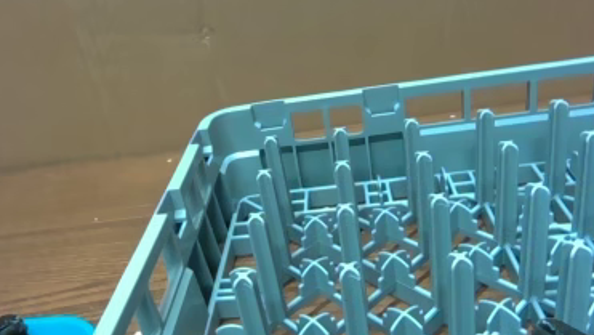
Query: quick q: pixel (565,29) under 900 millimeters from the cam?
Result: yes
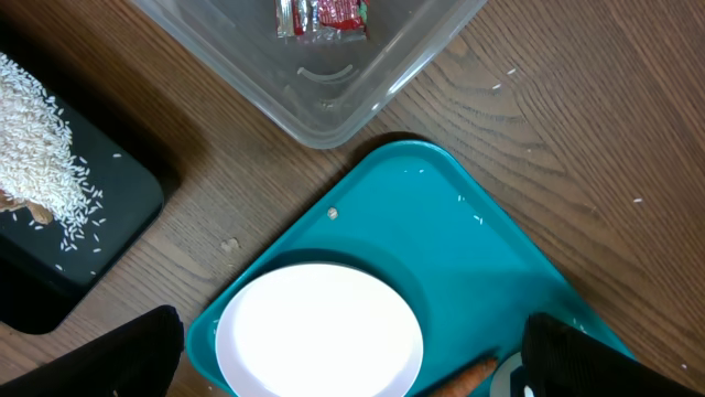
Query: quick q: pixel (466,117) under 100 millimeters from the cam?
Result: no
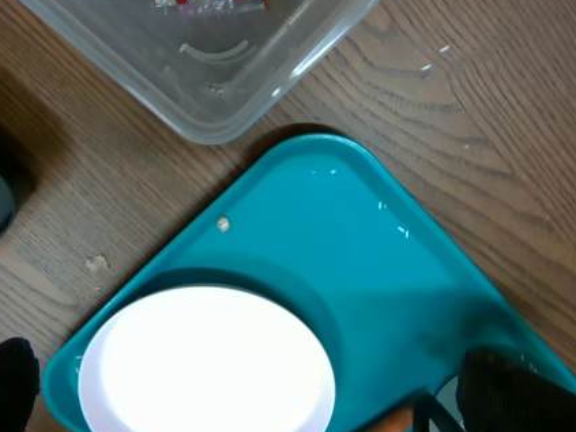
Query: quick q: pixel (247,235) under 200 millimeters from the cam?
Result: no
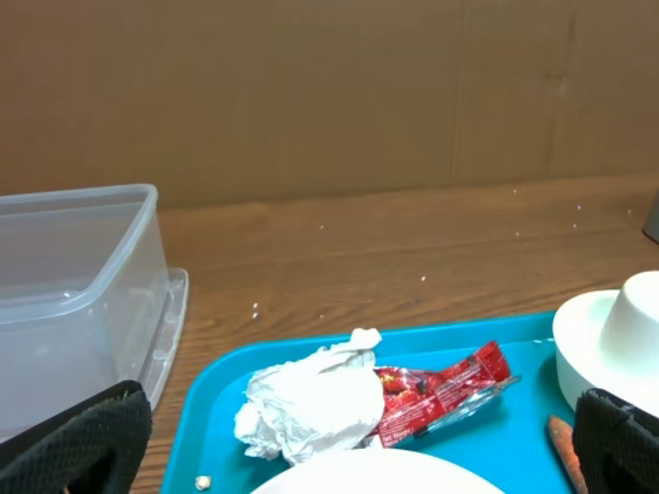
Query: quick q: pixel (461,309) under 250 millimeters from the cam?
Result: no
